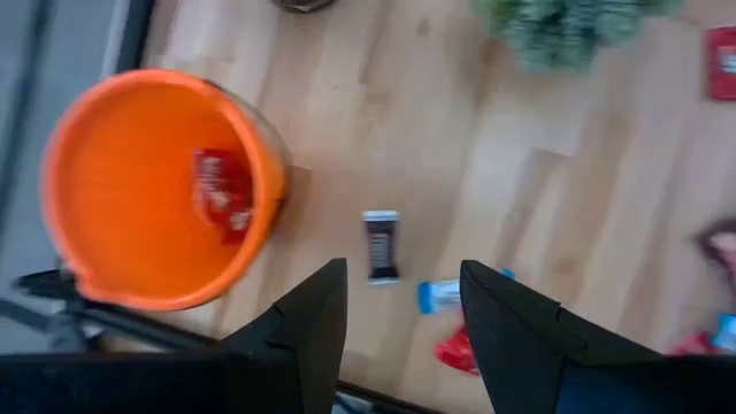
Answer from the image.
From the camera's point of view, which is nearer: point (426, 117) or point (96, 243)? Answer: point (96, 243)
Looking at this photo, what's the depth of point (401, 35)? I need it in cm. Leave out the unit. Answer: 36.1
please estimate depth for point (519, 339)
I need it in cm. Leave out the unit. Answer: 7.2
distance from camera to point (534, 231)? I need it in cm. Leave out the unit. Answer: 35.8
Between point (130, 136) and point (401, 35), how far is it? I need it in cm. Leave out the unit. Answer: 25.8
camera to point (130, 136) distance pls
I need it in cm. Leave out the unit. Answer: 29.9
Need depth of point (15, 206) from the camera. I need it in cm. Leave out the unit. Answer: 134.9
